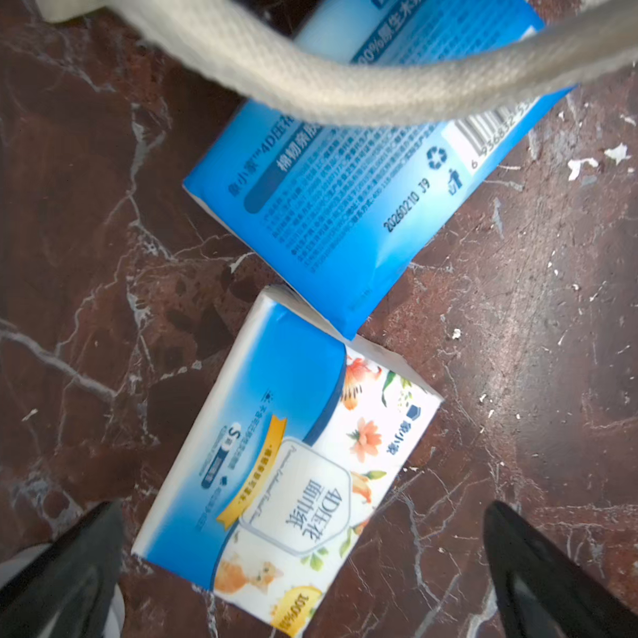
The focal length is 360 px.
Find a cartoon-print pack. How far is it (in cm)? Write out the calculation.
Position in the image: (285, 485)
Opposite edges: (210, 590), (355, 339)
Apparent span = √((355 - 210)² + (590 - 339)²) = 290 px
Real span ≈ 12.9 cm
Depth = focal length · real span / apparent span = 360 · 12.9 / 290 = 16.0 cm
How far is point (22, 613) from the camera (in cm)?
6.3
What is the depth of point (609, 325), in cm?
21.4
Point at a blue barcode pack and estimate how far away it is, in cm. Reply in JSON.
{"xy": [352, 193], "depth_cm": 13.5}
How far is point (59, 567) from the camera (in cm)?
7.1
